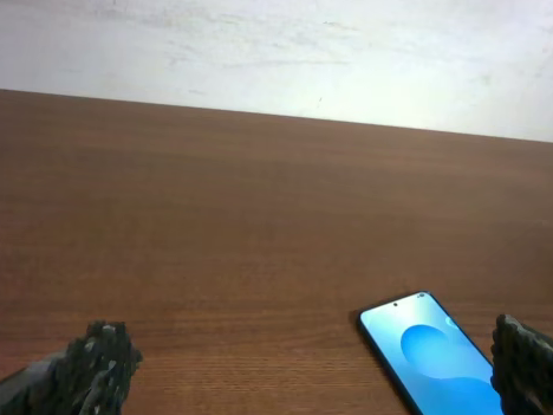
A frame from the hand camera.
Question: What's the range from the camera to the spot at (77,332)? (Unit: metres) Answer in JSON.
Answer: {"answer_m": 0.280}

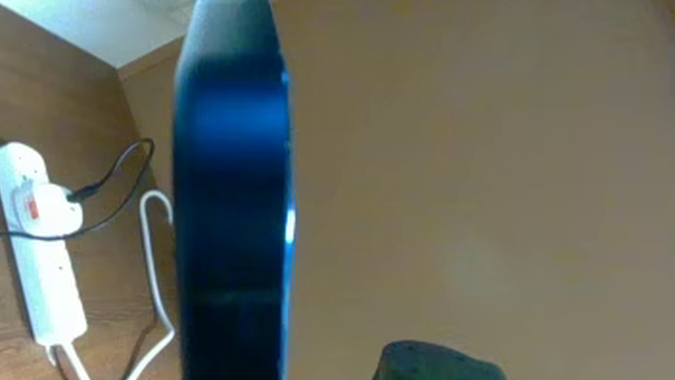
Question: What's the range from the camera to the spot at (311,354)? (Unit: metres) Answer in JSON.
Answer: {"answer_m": 0.934}

